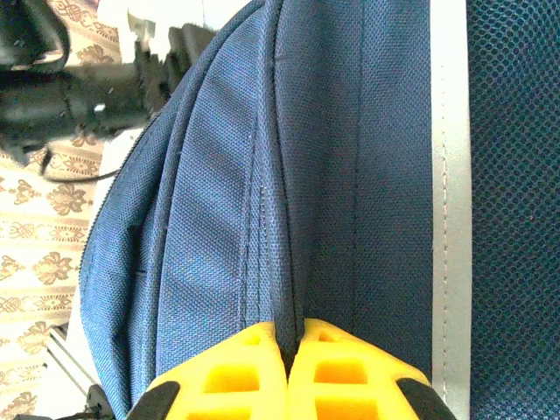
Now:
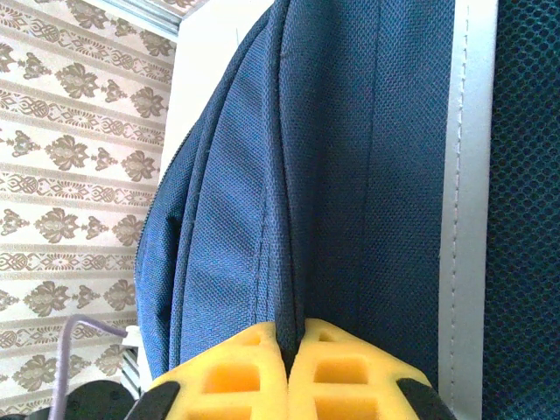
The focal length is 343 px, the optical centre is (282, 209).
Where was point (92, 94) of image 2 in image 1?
hidden
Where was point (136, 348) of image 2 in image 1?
[65, 327]
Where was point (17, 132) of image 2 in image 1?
out of view
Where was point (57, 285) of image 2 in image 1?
out of view
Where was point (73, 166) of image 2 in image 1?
hidden
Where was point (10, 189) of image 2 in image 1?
out of view
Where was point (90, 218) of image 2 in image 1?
[20, 181]
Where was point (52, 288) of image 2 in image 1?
out of view
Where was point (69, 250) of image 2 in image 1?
out of view
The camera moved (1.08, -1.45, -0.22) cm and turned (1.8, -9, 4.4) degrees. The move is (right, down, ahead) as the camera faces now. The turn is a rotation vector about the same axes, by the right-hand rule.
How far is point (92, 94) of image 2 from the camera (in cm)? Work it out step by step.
Match in image 1: hidden, so can't triangulate
Estimated depth: about 67.5 cm
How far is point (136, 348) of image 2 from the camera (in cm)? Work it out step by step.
Match in image 1: (65, 327)
Lens distortion: small
With the camera's turn undone = (65, 327) rotated by (-1.8, 9, -4.4) degrees = (141, 343)
Shift in x = 141 - 136 = 5 px, too small to triangulate
Estimated depth: about 71.6 cm
